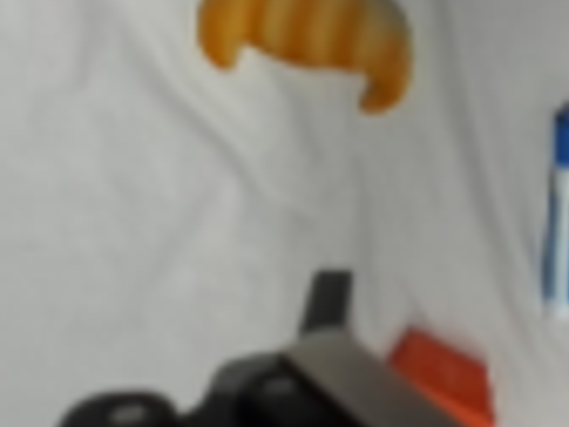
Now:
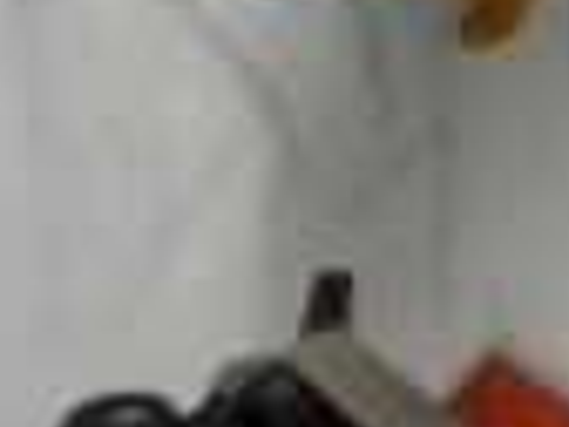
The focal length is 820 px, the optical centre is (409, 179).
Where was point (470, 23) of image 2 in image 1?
[368, 96]
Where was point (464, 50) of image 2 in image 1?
[365, 115]
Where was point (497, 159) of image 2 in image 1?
[398, 187]
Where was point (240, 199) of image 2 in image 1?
[215, 229]
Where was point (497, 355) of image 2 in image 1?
[415, 327]
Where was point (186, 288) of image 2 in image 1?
[180, 295]
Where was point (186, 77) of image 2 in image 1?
[168, 146]
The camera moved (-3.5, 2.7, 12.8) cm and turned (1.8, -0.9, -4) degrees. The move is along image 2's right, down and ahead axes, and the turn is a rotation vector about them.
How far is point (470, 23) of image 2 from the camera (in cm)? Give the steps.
Same point in image 1: (368, 96)
Lens distortion: small
Without the rotation = (368, 96) rotated by (-1.8, 0.9, 4) degrees = (386, 120)
Parallax in y = 120 - 23 = 97 px
Pixels from centre = 120 - 179 = -59 px
Depth = (focal length * move down - pixels from centre * move ahead) / parallax = (820 * 2.7 - (-59) * 12.8) / 97 = (2214 - (-755.2)) / 97 = 2969.2 / 97 = 30.6 cm
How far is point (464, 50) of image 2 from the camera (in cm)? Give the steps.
Same point in image 1: (365, 115)
Lens distortion: small
Without the rotation = (365, 115) rotated by (-1.8, 0.9, 4) degrees = (382, 138)
Parallax in y = 138 - 50 = 88 px
Pixels from centre = 138 - 179 = -41 px
Depth = (focal length * move down - pixels from centre * move ahead) / parallax = (820 * 2.7 - (-41) * 12.8) / 88 = (2214 - (-524.8)) / 88 = 2738.8 / 88 = 31.1 cm
